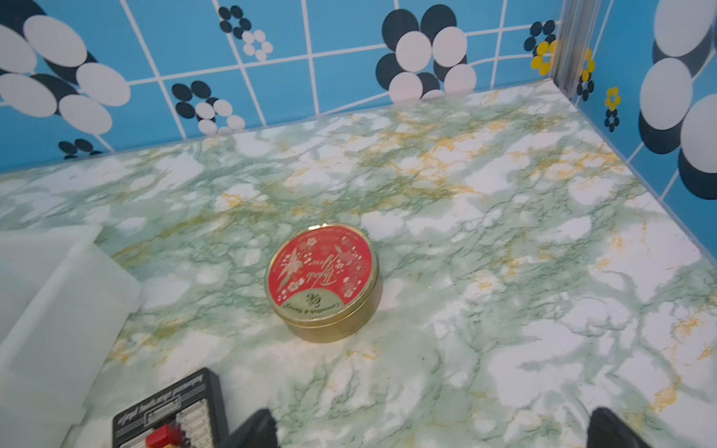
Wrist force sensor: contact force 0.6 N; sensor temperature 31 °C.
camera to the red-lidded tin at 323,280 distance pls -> 0.306 m.
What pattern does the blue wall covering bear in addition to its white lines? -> Flower-like clusters of ovals
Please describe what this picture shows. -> The picture shows a round gold tin with a decorated red lid on a marble-patterned surface, with part of a white container and a small black device nearby and blue patterned walls behind.
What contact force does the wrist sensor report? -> The wrist sensor reports a contact force of 0.6 N.
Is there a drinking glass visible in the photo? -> No, there is no drinking glass visible.
